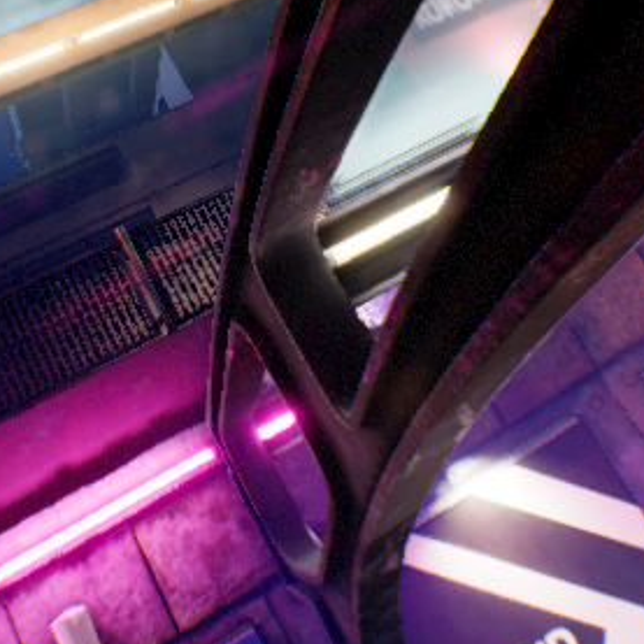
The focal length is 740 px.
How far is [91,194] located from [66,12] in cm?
1721

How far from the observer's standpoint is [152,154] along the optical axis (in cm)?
2891

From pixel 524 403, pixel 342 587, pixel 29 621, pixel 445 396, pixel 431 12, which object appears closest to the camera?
pixel 445 396

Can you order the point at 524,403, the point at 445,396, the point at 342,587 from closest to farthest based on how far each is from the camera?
the point at 445,396 → the point at 342,587 → the point at 524,403

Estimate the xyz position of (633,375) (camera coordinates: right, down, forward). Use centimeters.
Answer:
(308, 43, 850)

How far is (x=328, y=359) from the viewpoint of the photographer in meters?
3.10

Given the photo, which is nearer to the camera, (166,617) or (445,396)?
(445,396)

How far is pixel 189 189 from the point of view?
29.1 metres

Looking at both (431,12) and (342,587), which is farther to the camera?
(431,12)

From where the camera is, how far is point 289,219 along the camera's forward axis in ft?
9.38

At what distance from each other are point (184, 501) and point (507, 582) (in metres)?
2.98

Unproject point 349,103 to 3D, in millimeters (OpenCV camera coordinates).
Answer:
(77, -648, 2154)

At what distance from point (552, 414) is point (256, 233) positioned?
19.7ft

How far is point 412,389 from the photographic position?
2.51 m

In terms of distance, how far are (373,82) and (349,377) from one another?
1341mm

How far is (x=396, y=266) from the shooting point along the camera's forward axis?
3648mm

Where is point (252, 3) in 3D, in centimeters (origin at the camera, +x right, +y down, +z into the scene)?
(-191, -885, 1946)

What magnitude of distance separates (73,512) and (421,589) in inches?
124

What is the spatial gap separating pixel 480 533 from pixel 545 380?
5.48 ft

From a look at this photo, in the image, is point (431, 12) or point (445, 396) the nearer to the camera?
point (445, 396)

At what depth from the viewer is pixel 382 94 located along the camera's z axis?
32179 millimetres

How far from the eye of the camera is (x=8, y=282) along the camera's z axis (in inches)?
1084

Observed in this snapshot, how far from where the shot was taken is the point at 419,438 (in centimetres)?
246
